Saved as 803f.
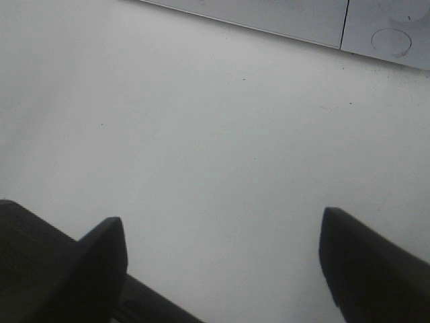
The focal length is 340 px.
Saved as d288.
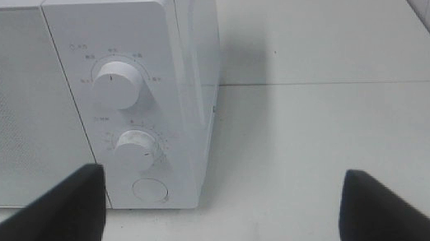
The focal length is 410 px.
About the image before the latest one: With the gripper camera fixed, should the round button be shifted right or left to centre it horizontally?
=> left
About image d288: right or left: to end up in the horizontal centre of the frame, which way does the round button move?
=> right
